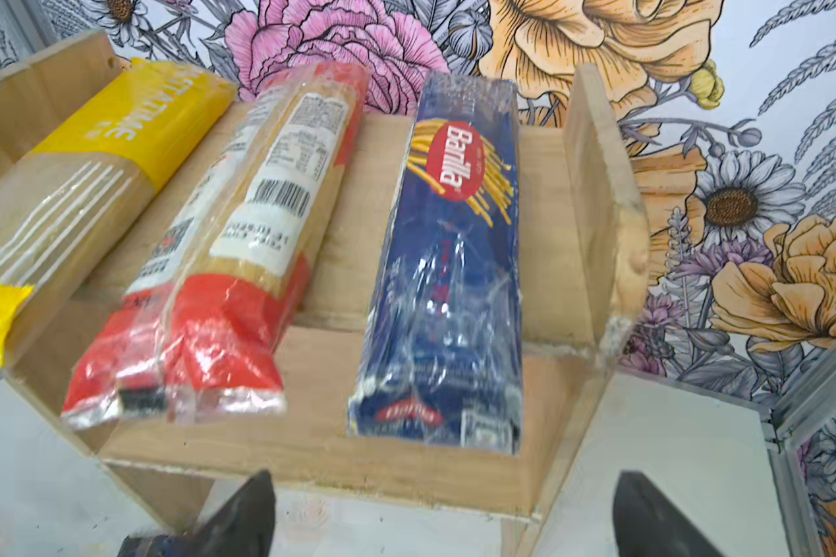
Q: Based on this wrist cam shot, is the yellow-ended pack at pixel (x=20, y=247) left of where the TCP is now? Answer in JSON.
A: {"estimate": true}
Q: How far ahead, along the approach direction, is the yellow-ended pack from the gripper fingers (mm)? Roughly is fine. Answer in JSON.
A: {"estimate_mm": 120}
